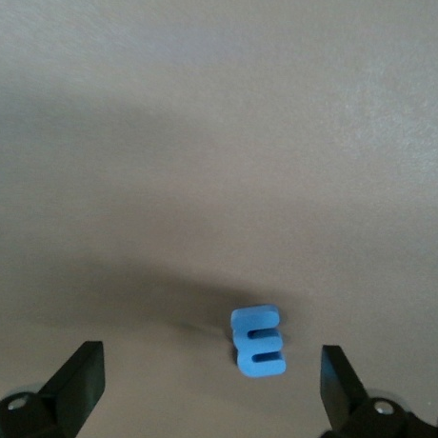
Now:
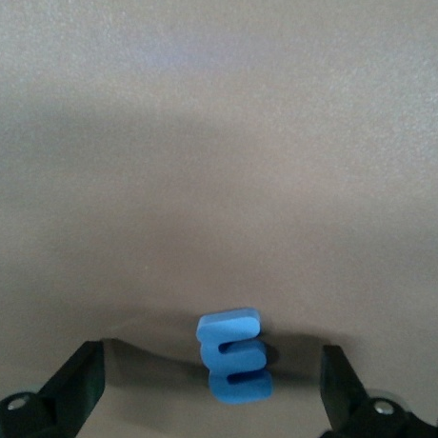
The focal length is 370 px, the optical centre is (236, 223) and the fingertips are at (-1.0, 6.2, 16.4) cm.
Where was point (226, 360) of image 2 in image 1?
[252, 344]
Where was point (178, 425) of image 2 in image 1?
[208, 385]
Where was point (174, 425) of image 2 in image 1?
[204, 384]
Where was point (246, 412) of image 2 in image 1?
[265, 382]
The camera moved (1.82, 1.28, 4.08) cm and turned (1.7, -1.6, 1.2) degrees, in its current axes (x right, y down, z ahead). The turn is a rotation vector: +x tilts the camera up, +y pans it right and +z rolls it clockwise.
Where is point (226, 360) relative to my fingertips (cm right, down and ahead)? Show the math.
In image 1: (252, 344)
Lens distortion: small
Corrected for the turn = (252, 344) rotated by (-1.7, 1.6, -1.2) degrees = (265, 356)
Shift in x = 265 - 226 = 39 px
Pixels from centre = 265 - 236 = 29 px
Depth = (focal length · move right - pixels from centre · move ahead) / shift = (370 · 1.82 - 29 · 4.08) / 39 = (673.4 - 118.32) / 39 = 555.08 / 39 = 14.2 cm
Right of the camera = (x - centre x) · depth / focal length = (226 - 236) · 14.2 / 370 = -0.4 cm
Down from the camera = (y - centre y) · depth / focal length = (360 - 223) · 14.2 / 370 = 5.3 cm
From the fingertips = (right, down, depth) - fingertips = (-0.4, 5.3, 14.2) - (-1.0, 6.2, 16.4) = (0.6, -0.9, -2.2) cm
Between the fingers? maybe
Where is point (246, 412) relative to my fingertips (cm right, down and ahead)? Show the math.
In image 1: (265, 382)
Lens distortion: small
Corrected for the turn = (265, 382) rotated by (-1.7, 1.6, -1.2) degrees = (279, 395)
Shift in x = 279 - 246 = 33 px
Pixels from centre = 279 - 236 = 43 px
Depth = (focal length · move right - pixels from centre · move ahead) / shift = (370 · 1.82 - 43 · 4.08) / 33 = (673.4 - 175.44) / 33 = 497.96 / 33 = 15.1 cm
Right of the camera = (x - centre x) · depth / focal length = (246 - 236) · 15.1 / 370 = 0.4 cm
Down from the camera = (y - centre y) · depth / focal length = (412 - 223) · 15.1 / 370 = 7.7 cm
From the fingertips = (right, down, depth) - fingertips = (0.4, 7.7, 15.1) - (-1.0, 6.2, 16.4) = (1.4, 1.5, -1.3) cm
Between the fingers? maybe
